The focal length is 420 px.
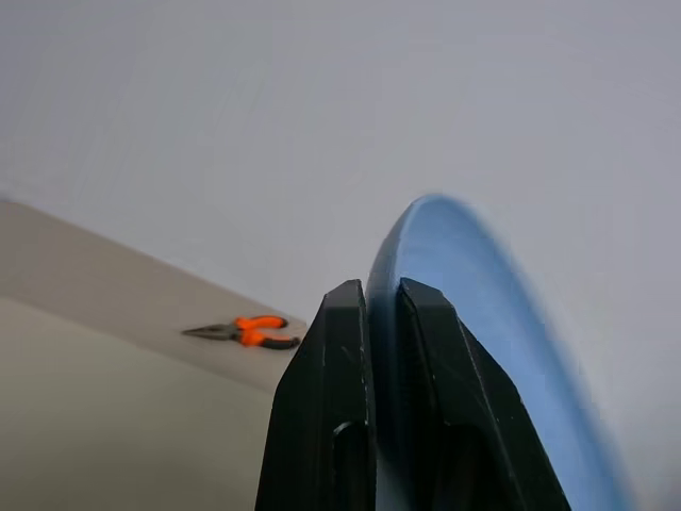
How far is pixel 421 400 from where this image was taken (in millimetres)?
65

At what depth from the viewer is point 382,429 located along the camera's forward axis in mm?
73

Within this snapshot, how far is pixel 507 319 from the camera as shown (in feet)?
0.750

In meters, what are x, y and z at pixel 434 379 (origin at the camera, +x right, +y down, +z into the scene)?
(0.014, 0.019, 0.064)

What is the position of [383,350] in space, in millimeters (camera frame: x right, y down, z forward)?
(8, 18, 81)

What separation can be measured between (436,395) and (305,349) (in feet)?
0.076

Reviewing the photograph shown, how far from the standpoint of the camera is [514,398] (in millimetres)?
65

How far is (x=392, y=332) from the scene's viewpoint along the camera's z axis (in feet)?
0.270

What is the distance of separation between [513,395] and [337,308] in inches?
1.31

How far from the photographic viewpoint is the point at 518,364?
22.7 cm

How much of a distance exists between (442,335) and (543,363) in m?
0.196

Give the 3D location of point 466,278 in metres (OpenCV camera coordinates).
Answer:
(0.062, 0.011, 0.207)

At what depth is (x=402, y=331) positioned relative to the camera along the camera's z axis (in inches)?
3.09

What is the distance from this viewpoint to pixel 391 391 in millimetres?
75

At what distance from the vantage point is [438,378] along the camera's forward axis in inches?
2.54
